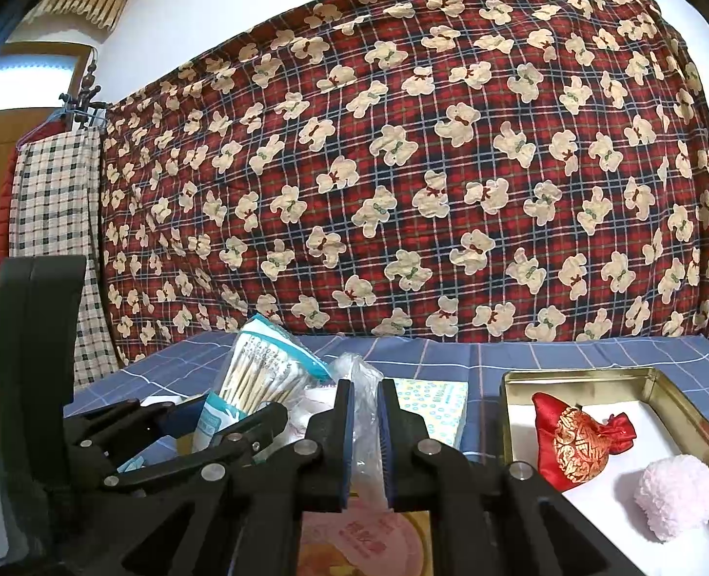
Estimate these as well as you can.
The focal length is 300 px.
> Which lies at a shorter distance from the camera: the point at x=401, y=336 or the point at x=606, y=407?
the point at x=606, y=407
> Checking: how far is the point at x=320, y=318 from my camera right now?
about 56.0 centimetres
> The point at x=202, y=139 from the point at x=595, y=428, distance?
about 81.8 centimetres
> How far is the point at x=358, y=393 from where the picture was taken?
about 14.1 centimetres
